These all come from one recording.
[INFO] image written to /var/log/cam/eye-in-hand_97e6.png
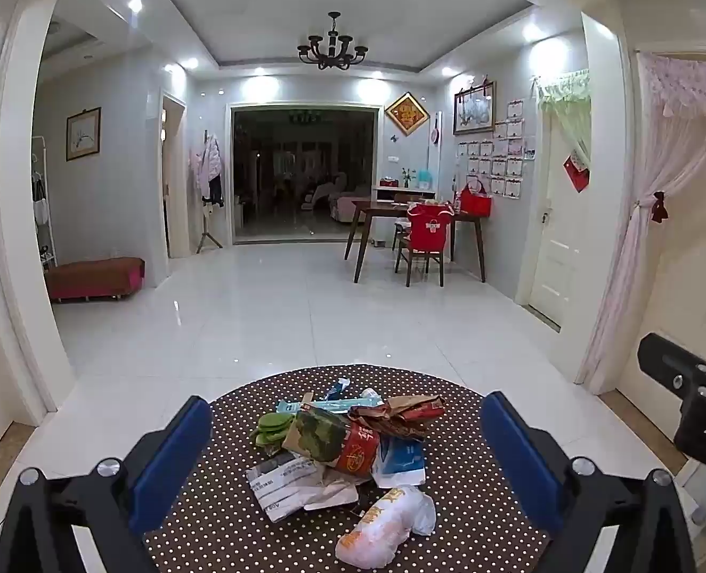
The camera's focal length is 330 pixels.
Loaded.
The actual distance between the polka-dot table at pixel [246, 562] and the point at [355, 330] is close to 1.99 m.
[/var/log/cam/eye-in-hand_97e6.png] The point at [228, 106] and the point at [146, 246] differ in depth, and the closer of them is the point at [146, 246].
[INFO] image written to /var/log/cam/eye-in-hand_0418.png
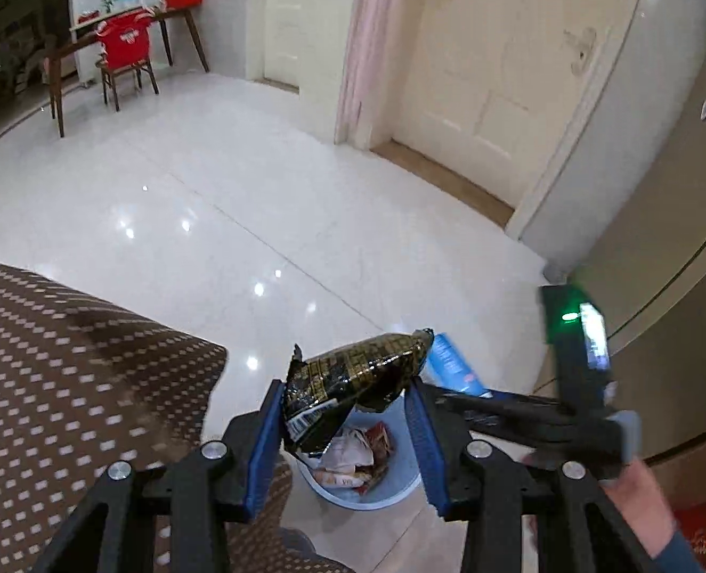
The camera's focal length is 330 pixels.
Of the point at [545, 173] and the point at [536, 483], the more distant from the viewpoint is the point at [545, 173].
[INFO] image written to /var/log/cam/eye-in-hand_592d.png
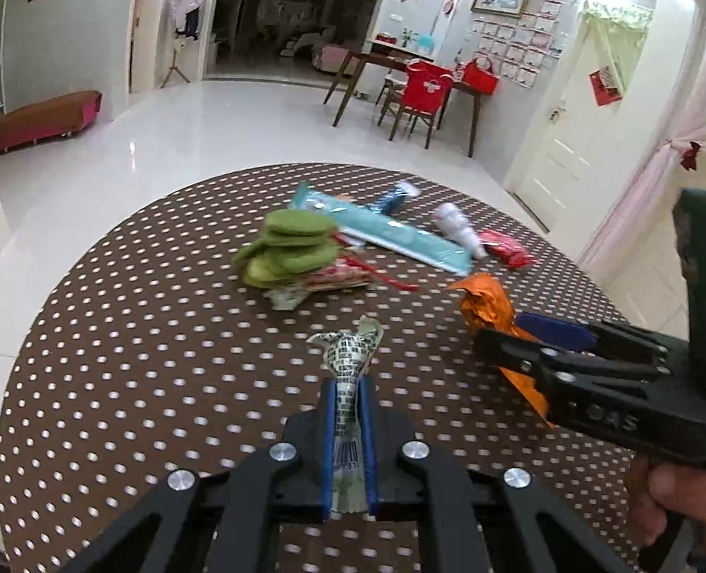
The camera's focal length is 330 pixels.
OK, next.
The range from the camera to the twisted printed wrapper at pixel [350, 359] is 0.12 m.
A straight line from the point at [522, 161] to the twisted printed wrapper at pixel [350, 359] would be 2.95 m long.
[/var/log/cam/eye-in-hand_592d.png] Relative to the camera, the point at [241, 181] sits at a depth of 0.28 m.
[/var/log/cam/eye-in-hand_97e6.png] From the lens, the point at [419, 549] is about 0.26 m away.
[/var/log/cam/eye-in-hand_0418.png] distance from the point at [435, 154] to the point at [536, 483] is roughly 1.76 m
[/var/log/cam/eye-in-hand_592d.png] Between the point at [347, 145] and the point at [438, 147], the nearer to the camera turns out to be the point at [347, 145].
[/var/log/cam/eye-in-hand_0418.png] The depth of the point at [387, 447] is 0.65 m.
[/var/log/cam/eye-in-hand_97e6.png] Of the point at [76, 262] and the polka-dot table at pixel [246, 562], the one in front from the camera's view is the polka-dot table at pixel [246, 562].
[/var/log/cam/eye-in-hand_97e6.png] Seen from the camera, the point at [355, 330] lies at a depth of 2.22 m.
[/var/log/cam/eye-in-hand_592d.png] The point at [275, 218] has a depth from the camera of 0.18 m.
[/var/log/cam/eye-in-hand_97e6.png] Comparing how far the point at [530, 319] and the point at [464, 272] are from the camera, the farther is the point at [464, 272].
